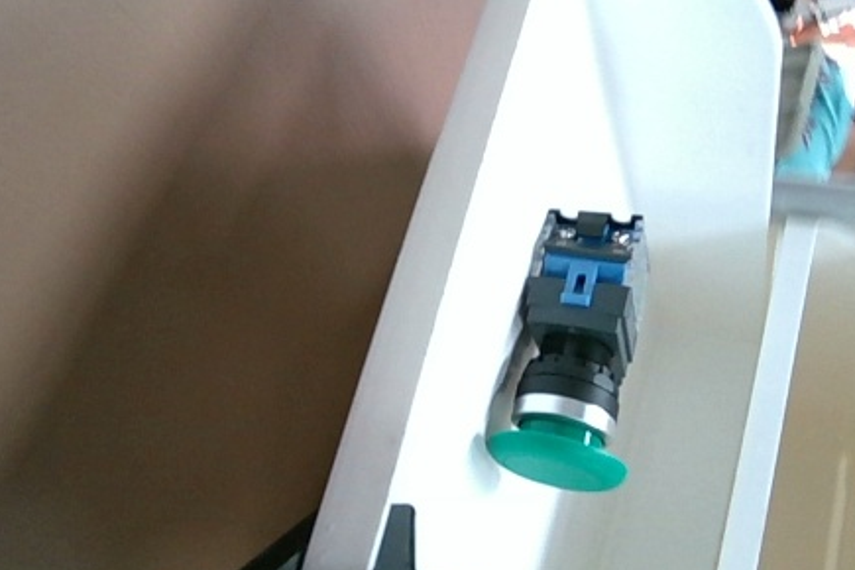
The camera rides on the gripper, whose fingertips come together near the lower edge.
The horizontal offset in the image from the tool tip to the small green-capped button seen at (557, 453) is 2 inches right.
